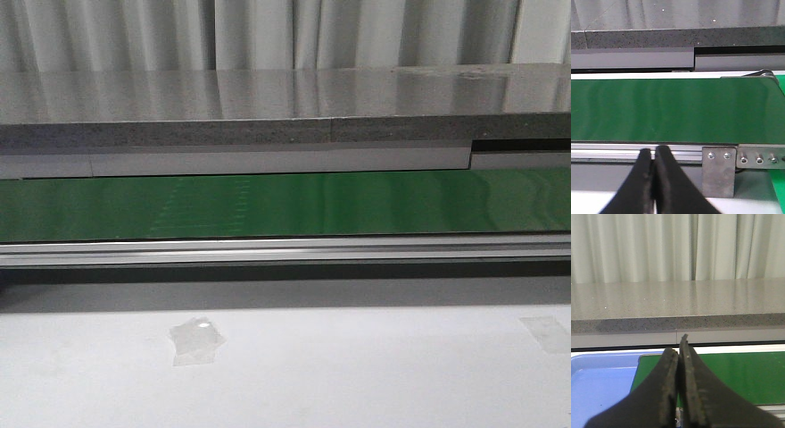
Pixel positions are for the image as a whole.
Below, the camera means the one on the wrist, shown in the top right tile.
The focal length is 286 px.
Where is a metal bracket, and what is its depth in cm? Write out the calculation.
Pixel: (719, 170)
Opposite edges: (701, 171), (734, 172)
Span in the image = √((734 − 701)² + (172 − 171)²) = 33 px
Physical span ≈ 3.4 cm
Distance from the camera = focal length × physical span ÷ span in the image = 286 × 3.4 ÷ 33 = 29.5 cm
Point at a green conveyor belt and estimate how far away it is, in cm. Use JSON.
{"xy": [624, 109], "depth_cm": 35.6}
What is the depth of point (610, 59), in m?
0.613
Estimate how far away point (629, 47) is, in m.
0.584
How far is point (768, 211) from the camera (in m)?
0.297
